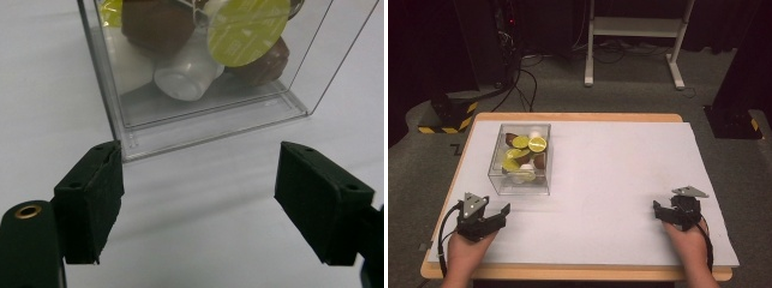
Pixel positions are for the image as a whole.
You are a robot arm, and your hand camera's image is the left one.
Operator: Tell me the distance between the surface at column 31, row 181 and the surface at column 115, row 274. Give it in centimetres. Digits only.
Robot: 9.7
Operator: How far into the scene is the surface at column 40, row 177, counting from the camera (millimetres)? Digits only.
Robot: 197
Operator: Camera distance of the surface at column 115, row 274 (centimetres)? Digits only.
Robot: 16.3
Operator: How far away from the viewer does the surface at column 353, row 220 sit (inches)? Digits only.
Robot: 3.0
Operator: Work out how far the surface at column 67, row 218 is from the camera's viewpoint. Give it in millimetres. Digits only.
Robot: 70
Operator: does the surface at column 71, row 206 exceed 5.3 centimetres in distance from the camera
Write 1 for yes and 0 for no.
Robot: 1
